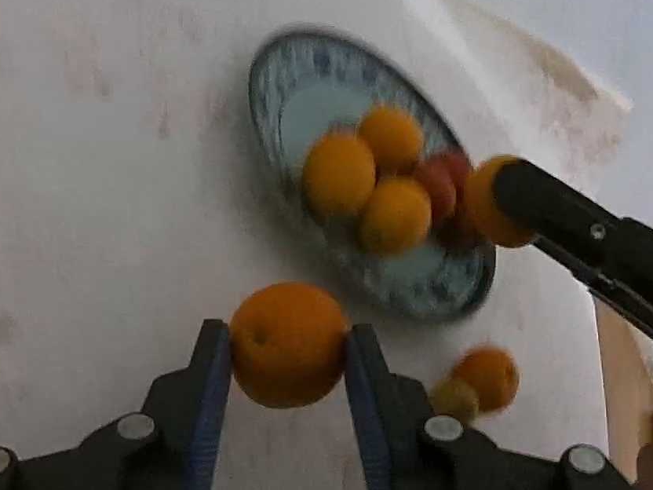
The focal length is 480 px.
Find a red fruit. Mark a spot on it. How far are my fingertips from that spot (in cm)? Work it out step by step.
Where the fingertips would meet: pixel (285, 338), depth ~ 13.1 cm
Red fruit: pixel (431, 173), depth ~ 23.7 cm
Forward = object depth - fingertip depth = 23.7 - 13.1 = 10.6 cm
Right of the fingertips ~ 7.4 cm
Down from the fingertips ~ -5.5 cm
Total distance = sqrt(forward**2 + right**2 + down**2) = sqrt(10.6**2 + 7.4**2 + (-5.5)**2) = 14.0 cm
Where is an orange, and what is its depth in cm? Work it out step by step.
Location: (287, 333)
Edges: (285, 283), (294, 406)
Apparent span = sqrt((294 - 285)**2 + (406 - 283)**2) = 123 px
True span ~ 3.3 cm
Depth = focal length * true span / apparent span = 480 * 3.3 / 123 = 12.9 cm
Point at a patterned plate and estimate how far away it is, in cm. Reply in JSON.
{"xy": [313, 81], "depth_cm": 25.8}
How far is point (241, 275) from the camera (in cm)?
17.9
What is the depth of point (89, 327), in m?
0.136
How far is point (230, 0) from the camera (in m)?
0.258
